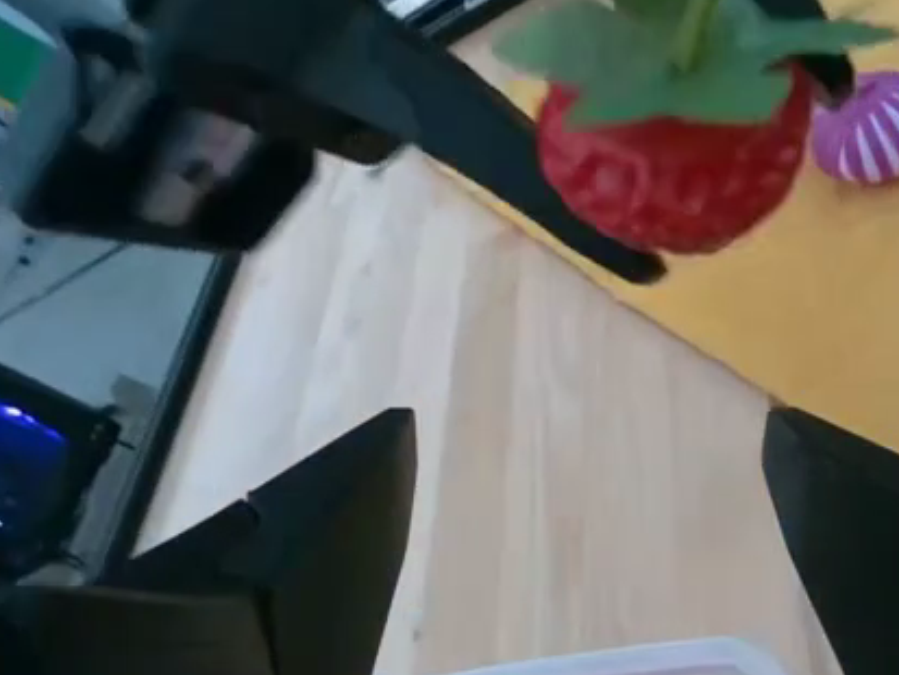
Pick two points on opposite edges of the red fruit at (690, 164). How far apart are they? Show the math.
Real size ≈ 3.1 cm
Endpoints: (544, 175), (803, 156)
Size in the image = sqrt((803 - 544)^2 + (175 - 156)^2) = 260 px
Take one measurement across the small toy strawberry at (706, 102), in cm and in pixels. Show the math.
Real size ≈ 3.2 cm
Endpoints: (566, 2), (797, 168)
Size in the image = sqrt((797 - 566)^2 + (168 - 2)^2) = 284 px
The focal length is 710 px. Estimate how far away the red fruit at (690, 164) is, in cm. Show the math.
Distance from the camera = focal length * real size / size in the image = 710 * 3.1 / 260 = 8.5 cm
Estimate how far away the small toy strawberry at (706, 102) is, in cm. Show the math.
Distance from the camera = focal length * real size / size in the image = 710 * 3.2 / 284 = 8.0 cm
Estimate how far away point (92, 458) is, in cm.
226.0
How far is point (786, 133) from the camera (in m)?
0.079
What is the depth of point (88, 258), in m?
3.677
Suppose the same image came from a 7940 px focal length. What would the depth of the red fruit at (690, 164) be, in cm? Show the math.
Distance from the camera = focal length * real size / size in the image = 7940 * 3.1 / 260 = 94.7 cm
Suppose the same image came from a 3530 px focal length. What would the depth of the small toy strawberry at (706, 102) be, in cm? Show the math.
Distance from the camera = focal length * real size / size in the image = 3530 * 3.2 / 284 = 39.8 cm
